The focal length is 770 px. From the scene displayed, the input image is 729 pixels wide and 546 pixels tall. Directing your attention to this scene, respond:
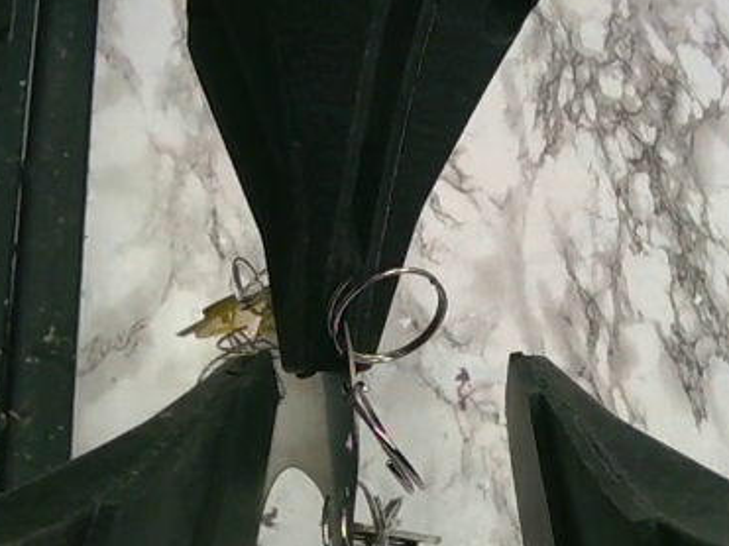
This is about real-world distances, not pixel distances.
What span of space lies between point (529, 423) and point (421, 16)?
6.6 cm

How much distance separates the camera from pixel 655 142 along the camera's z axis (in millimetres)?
565

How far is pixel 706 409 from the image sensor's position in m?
0.496

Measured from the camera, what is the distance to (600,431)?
0.319ft

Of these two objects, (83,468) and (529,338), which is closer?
(83,468)

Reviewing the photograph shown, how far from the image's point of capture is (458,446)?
1.424 feet

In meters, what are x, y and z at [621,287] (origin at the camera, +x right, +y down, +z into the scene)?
(0.174, 0.010, 0.508)

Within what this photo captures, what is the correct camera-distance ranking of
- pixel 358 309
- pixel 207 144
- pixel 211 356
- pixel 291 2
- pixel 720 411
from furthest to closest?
pixel 720 411 > pixel 207 144 > pixel 211 356 > pixel 358 309 > pixel 291 2

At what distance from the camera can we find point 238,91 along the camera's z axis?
6.16 inches

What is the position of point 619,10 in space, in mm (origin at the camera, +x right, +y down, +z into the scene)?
(204, -210, 601)

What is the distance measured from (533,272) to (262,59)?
0.373 meters

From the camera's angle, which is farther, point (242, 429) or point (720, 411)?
point (720, 411)

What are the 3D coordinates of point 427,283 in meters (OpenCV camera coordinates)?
(0.038, 0.006, 0.463)

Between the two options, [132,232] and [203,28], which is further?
[132,232]

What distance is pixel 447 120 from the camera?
12.9cm

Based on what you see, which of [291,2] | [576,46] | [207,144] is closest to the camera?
[291,2]

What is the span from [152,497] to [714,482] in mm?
62

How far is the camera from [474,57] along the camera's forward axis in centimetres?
12.2

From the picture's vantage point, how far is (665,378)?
0.495m

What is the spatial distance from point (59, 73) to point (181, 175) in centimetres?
9.0

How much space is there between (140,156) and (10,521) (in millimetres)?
381

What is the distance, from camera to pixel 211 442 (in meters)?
0.108

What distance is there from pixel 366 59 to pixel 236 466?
66mm
